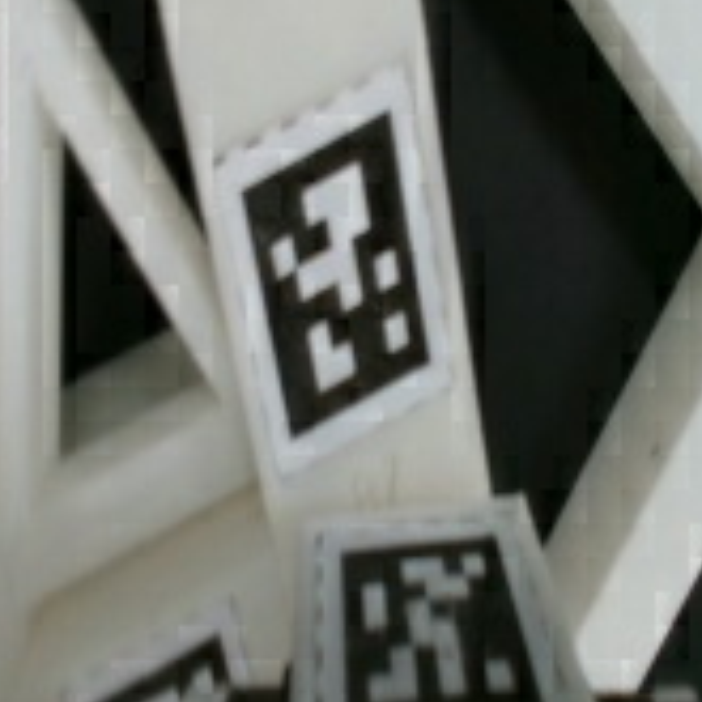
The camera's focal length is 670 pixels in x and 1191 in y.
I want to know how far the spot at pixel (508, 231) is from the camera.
It's about 0.188 metres away.
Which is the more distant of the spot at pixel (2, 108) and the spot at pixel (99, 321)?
The spot at pixel (99, 321) is more distant.
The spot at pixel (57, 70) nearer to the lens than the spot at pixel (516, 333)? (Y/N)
Y
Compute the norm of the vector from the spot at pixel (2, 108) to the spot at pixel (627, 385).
I get 0.165 metres.
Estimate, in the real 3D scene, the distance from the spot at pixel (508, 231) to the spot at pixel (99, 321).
roughly 0.114 metres
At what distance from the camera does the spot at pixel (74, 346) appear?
I'd estimate 0.189 metres.
